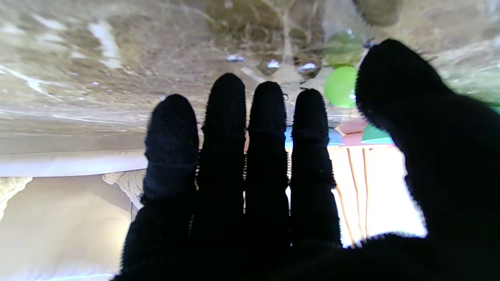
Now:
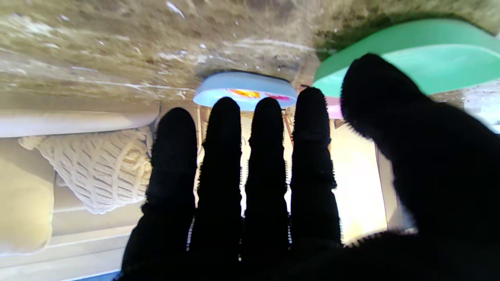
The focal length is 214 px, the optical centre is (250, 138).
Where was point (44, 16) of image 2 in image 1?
hidden
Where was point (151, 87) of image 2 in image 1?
hidden
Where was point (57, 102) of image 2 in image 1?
[131, 144]
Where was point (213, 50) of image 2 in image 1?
hidden
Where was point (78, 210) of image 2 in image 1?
hidden
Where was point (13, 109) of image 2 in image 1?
[98, 151]
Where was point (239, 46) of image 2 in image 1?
hidden
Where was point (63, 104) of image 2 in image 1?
[136, 144]
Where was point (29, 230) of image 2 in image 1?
[113, 253]
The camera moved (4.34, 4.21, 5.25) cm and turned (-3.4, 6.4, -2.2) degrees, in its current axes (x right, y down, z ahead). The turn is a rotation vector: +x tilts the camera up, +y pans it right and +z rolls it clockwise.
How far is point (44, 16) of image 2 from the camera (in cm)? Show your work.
Same point in image 1: hidden, so can't triangulate
Depth ≈ 14.3 cm
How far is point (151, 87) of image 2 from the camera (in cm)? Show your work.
Same point in image 1: hidden, so can't triangulate
Depth ≈ 31.3 cm
